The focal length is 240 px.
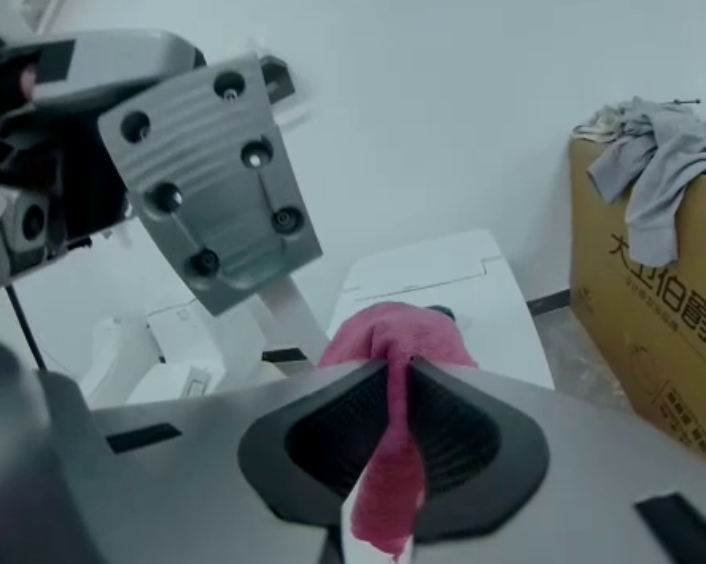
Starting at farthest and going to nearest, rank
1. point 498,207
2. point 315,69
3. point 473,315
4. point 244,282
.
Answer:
point 498,207 → point 315,69 → point 473,315 → point 244,282

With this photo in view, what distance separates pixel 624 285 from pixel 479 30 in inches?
28.27

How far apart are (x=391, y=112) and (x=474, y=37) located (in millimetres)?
284

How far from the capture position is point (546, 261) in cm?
61.5

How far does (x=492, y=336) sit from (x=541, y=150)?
533 mm

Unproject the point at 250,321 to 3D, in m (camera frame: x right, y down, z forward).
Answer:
(-0.344, 0.136, 0.806)

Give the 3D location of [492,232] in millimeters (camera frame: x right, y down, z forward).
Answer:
(403, -138, 611)

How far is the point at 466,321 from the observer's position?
35.9 centimetres

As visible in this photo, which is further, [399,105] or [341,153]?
[341,153]

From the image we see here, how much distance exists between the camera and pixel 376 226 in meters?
0.682

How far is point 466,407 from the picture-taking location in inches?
2.70

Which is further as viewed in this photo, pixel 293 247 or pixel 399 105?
pixel 399 105

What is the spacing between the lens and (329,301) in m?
0.872

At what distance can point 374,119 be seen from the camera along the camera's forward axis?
520mm

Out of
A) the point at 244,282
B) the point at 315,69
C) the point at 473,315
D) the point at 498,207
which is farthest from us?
the point at 498,207

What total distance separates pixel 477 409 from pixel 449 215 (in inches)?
25.12

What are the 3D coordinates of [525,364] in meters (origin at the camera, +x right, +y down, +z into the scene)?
(0.219, 0.117, 0.260)

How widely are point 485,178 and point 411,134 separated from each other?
0.235m

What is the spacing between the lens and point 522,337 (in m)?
0.290

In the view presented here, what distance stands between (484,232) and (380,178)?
30.9cm

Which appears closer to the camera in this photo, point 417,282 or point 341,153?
point 417,282

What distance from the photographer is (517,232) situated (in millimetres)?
591

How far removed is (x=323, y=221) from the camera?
71.0 cm
